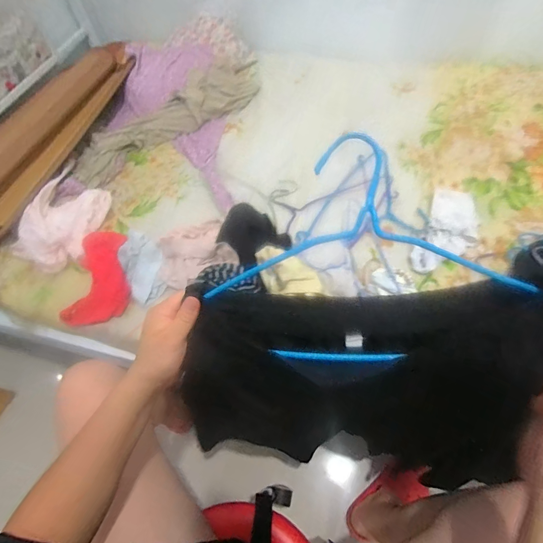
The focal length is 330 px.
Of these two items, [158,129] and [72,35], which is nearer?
[158,129]

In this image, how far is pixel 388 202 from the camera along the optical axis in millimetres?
814

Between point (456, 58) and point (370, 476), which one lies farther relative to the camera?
point (456, 58)

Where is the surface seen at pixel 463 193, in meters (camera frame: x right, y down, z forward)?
(0.479, -0.196, 0.824)

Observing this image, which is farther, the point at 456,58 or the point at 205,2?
the point at 205,2

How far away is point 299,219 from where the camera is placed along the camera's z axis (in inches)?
31.91

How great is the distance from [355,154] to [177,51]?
2.487ft

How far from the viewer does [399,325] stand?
1.276ft

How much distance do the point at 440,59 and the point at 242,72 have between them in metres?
0.709

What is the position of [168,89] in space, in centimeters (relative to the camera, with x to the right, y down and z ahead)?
(-33.9, -59.6, 108.0)

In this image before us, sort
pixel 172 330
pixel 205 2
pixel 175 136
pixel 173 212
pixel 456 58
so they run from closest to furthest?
pixel 172 330 < pixel 173 212 < pixel 175 136 < pixel 456 58 < pixel 205 2

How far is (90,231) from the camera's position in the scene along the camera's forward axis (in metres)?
0.825

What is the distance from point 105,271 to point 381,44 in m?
1.231

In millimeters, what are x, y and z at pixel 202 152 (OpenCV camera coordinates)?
(-205, -354, 977)

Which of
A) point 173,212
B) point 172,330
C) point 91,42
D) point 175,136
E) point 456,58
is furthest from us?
point 91,42

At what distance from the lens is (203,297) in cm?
36.1

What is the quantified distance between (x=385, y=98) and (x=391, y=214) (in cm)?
50.8

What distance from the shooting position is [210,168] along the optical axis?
93.0 cm

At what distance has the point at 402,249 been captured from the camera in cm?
74.1

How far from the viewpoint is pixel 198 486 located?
89.4 cm

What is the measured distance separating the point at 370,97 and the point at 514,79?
0.471 metres

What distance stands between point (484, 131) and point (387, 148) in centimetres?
29.7

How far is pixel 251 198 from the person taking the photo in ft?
2.780
